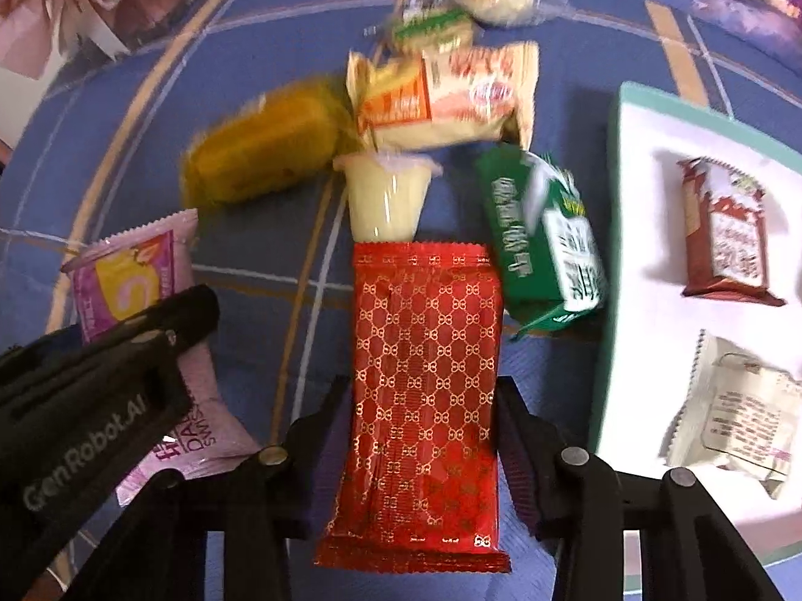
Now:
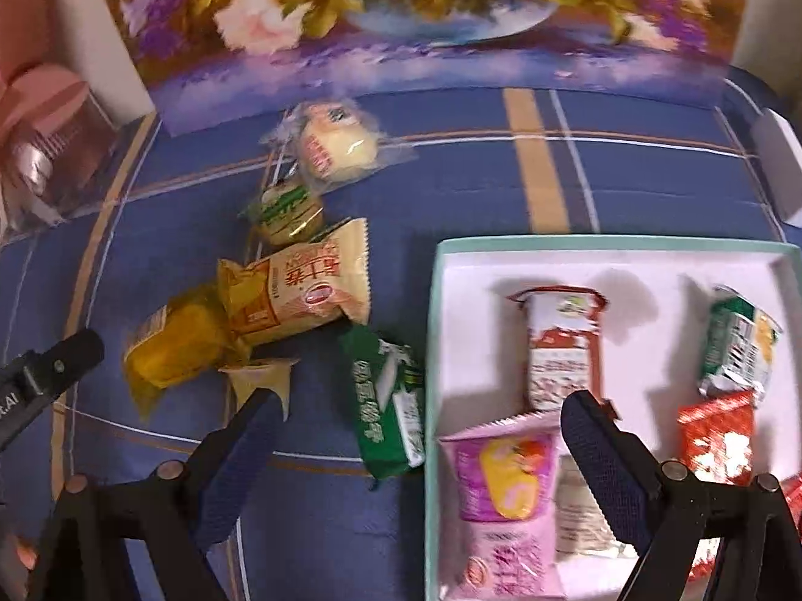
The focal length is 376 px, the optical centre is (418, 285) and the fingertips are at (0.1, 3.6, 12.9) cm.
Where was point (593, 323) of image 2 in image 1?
[759, 207]
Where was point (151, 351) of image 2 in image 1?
[237, 139]
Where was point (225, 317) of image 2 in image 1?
[350, 112]
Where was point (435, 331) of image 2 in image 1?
[616, 159]
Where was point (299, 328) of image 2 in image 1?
[444, 137]
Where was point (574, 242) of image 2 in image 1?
[735, 131]
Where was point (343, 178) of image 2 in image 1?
[498, 16]
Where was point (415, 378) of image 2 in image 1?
[575, 206]
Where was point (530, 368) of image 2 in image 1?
[711, 232]
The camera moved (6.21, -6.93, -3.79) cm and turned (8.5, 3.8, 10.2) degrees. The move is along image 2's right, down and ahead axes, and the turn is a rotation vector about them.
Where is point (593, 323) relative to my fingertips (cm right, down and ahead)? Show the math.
Match in image 1: (759, 207)
Lens distortion: too large to triangulate
Depth by eye ≈ 18.3 cm
Right of the camera ≈ 9.3 cm
Down from the camera ≈ 2.0 cm
From the fingertips = (right, down, depth) − fingertips = (9.3, 2.0, 18.3) − (0.1, 3.6, 12.9) = (9.2, -1.6, 5.4) cm
Would the fingertips close on that exact spot? no
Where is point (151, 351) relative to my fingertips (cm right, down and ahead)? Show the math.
Match in image 1: (237, 139)
Lens distortion: too large to triangulate
Depth by eye ≈ 18.8 cm
Right of the camera ≈ -16.6 cm
Down from the camera ≈ 4.1 cm
From the fingertips = (right, down, depth) − fingertips = (-16.6, 4.1, 18.8) − (0.1, 3.6, 12.9) = (-16.7, 0.5, 5.9) cm
Would the fingertips close on that exact spot? no
